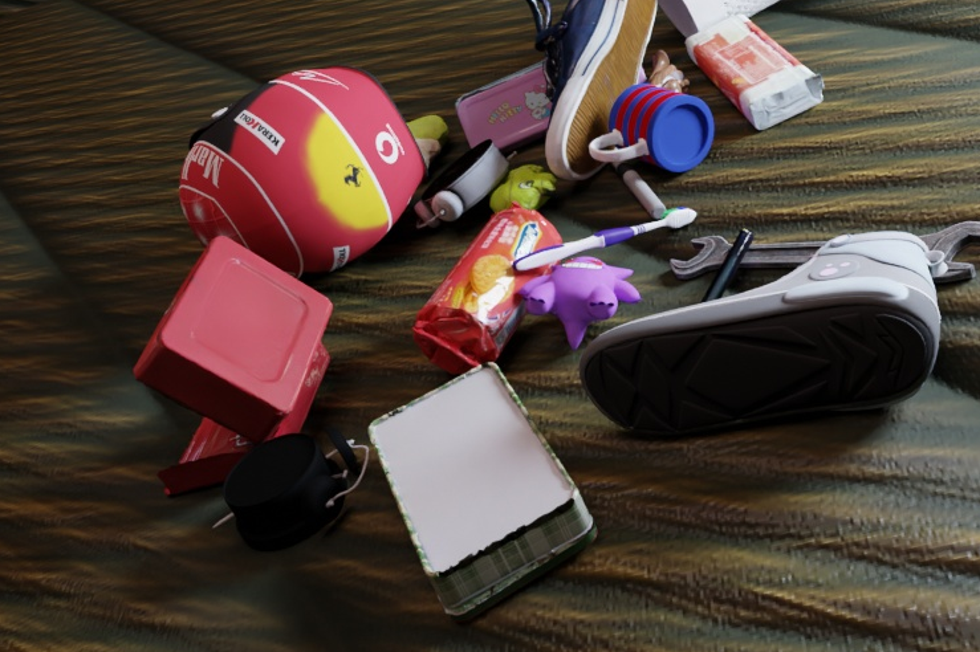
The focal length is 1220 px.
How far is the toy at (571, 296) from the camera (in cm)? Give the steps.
Opposite edges: (518, 292), (640, 299)
Real span ≈ 10.2 cm
Span in the image = sqrt((640 - 518)^2 + (299 - 292)^2) = 122 px
Distance from the camera = focal length * real span / span in the image = 1220 * 10.2 / 122 = 102.0 cm
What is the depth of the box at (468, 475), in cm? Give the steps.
Opposite edges: (429, 392), (528, 582)
Real span ≈ 15.3 cm
Span in the image = sqrt((528 - 429)^2 + (582 - 392)^2) = 214 px
Distance from the camera = focal length * real span / span in the image = 1220 * 15.3 / 214 = 87.2 cm
